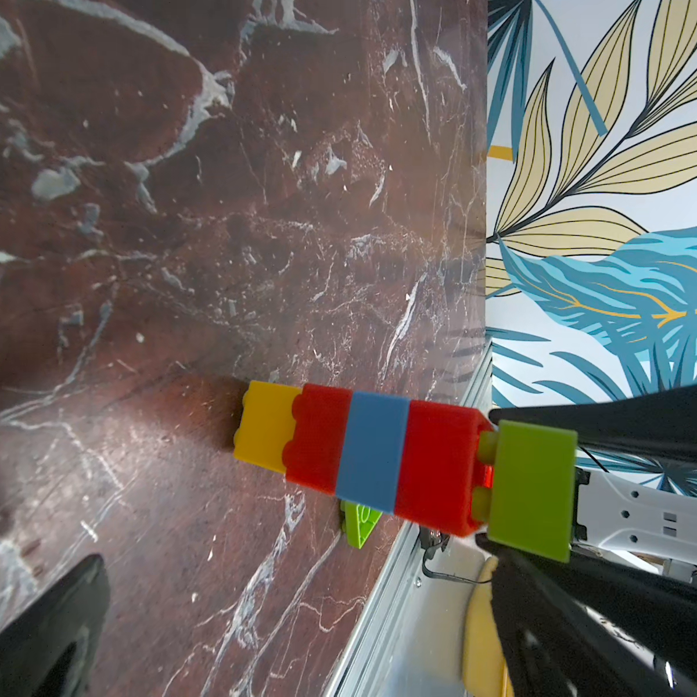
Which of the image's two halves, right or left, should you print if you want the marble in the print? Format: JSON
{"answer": "left"}
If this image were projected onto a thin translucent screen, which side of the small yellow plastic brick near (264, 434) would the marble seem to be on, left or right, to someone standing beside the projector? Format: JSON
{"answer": "left"}
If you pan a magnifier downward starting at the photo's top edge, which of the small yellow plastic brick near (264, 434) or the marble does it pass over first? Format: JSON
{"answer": "the marble"}
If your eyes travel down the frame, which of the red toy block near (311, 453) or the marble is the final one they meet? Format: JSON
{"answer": "the red toy block"}
